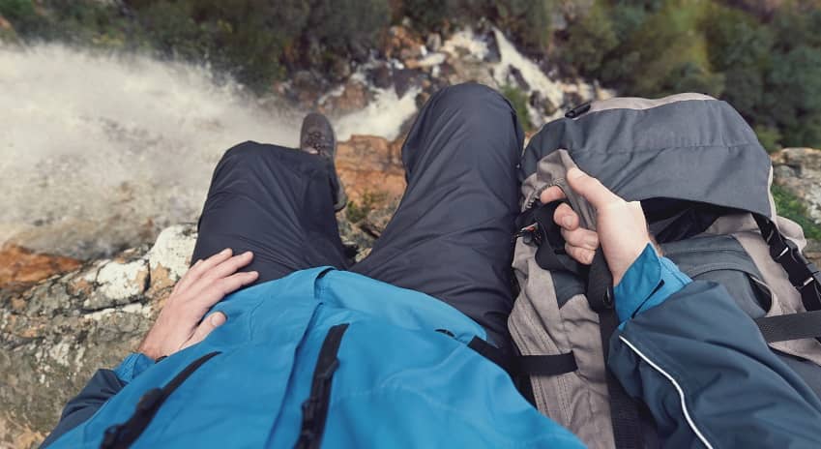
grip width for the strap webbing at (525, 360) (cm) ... 2.3
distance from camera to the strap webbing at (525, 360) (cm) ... 65.3
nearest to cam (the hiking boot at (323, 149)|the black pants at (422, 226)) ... black pants
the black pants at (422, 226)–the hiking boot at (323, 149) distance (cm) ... 60.8
